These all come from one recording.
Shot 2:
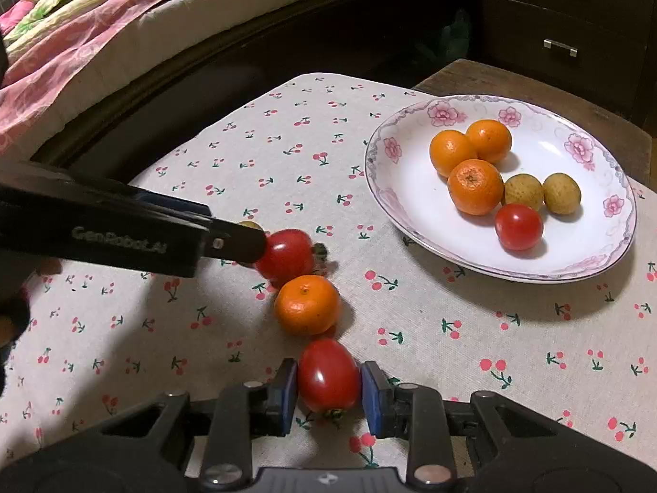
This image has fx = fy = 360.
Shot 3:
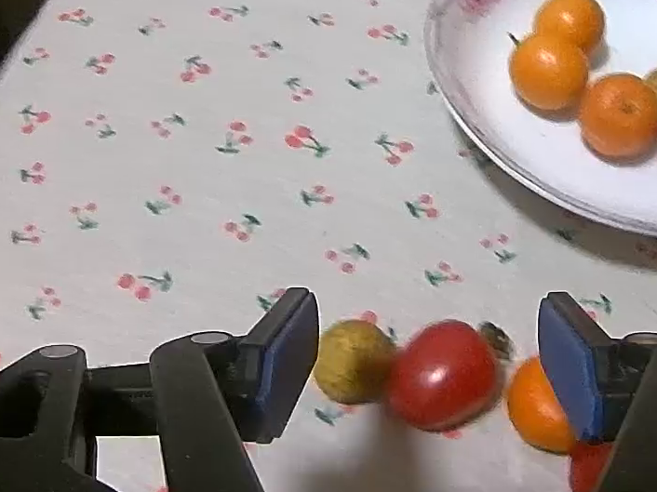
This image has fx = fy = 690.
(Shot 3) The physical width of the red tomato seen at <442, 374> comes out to 35 millimetres.
